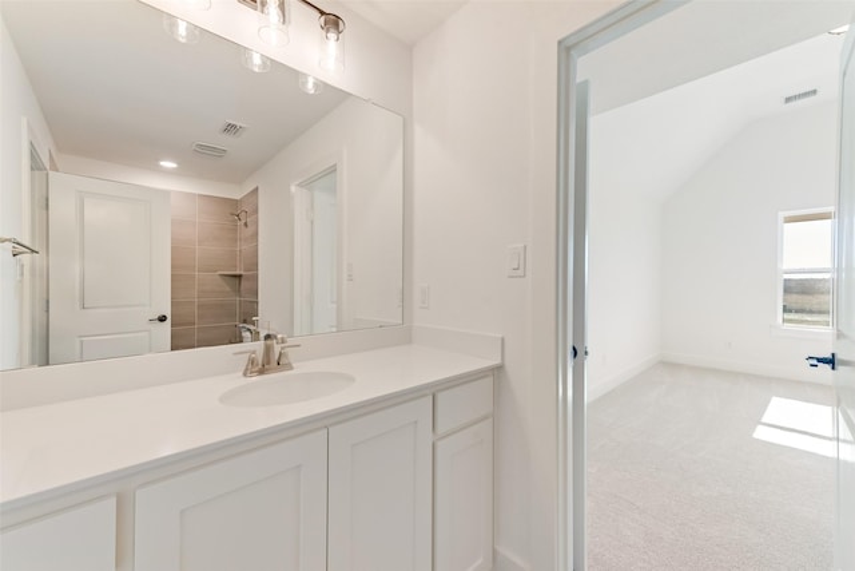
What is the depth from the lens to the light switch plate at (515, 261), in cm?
133.1
